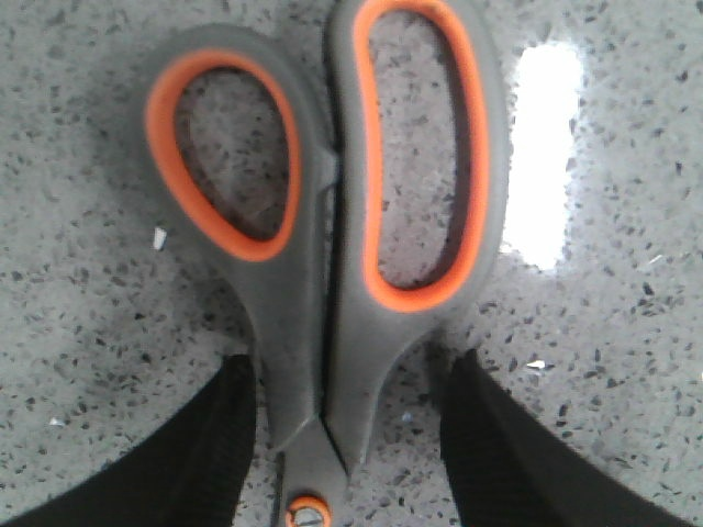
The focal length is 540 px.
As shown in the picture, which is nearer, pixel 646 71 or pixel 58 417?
pixel 646 71

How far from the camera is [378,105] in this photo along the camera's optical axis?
0.119m

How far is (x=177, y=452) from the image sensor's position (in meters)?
0.076

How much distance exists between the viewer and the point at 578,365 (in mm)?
126

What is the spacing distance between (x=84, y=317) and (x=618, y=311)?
0.126 metres

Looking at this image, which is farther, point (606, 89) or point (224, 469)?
point (606, 89)

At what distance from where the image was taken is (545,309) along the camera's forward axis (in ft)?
0.409

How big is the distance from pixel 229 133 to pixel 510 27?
6.5 centimetres

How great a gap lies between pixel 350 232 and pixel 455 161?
2.9cm

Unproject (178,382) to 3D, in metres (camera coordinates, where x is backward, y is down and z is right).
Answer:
(-0.134, 0.035, -0.043)

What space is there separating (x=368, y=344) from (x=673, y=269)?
0.070 metres

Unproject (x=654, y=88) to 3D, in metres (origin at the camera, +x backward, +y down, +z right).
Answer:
(-0.115, -0.032, 0.063)

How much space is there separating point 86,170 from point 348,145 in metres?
0.062

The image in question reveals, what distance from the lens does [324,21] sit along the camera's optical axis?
11.8cm

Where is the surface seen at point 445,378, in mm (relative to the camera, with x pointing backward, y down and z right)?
(-130, 33, 22)

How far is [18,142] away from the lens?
0.126 meters

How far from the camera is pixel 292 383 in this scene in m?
0.123

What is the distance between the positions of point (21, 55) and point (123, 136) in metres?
0.028

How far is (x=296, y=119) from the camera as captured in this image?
0.111 m

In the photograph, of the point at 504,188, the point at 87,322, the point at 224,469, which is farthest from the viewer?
the point at 87,322

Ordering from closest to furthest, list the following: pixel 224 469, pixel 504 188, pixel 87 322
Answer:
1. pixel 224 469
2. pixel 504 188
3. pixel 87 322

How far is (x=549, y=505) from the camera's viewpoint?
66 millimetres
